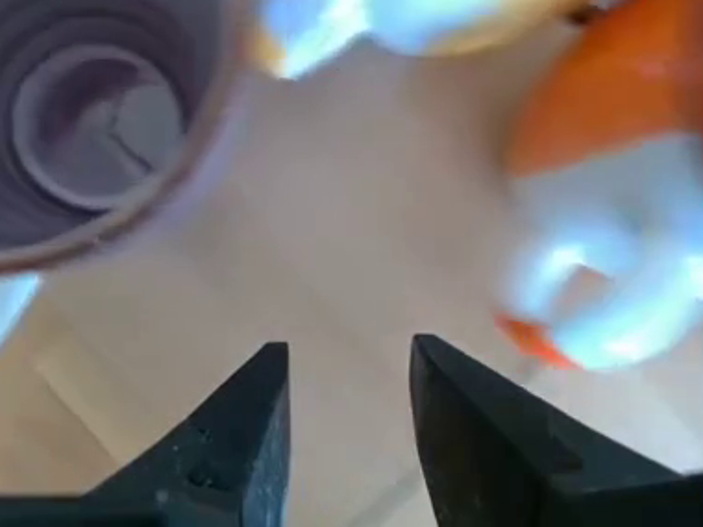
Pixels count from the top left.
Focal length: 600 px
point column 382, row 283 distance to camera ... 20.5 centimetres
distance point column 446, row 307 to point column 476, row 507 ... 13.3 centimetres
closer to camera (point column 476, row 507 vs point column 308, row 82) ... point column 476, row 507
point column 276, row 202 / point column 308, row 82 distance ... 4.1 centimetres
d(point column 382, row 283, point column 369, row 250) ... 1.2 centimetres
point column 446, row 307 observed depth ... 21.0 centimetres
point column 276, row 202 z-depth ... 19.8 centimetres
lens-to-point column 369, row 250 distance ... 20.5 centimetres
